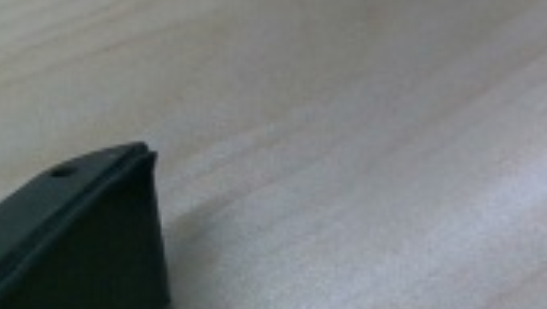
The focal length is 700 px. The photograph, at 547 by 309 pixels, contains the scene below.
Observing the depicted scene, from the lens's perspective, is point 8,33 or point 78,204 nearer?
point 78,204

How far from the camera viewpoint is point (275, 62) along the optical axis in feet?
0.39

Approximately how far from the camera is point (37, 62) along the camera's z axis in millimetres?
127

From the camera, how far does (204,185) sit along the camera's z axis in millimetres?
112

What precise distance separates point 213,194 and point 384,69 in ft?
0.11

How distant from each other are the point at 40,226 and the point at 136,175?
0.01 metres

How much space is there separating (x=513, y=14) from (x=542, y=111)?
1.9cm

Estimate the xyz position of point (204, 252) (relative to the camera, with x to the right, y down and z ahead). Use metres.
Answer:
(-0.009, 0.014, 0.107)

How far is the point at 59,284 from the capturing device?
71 mm

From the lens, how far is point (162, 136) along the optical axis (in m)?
0.12

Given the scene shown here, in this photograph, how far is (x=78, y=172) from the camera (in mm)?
82

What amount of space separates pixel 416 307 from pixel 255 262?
0.02m

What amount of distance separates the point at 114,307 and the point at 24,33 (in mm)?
67

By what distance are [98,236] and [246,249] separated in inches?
1.28

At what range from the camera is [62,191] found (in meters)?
0.08

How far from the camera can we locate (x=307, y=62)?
11.7cm

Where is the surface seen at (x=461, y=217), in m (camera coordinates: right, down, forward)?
(0.028, 0.009, 0.101)

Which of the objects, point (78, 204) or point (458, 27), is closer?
point (78, 204)

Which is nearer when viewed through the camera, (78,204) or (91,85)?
(78,204)

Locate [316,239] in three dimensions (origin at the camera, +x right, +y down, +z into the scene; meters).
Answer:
(0.007, 0.012, 0.104)

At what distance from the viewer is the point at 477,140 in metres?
0.10
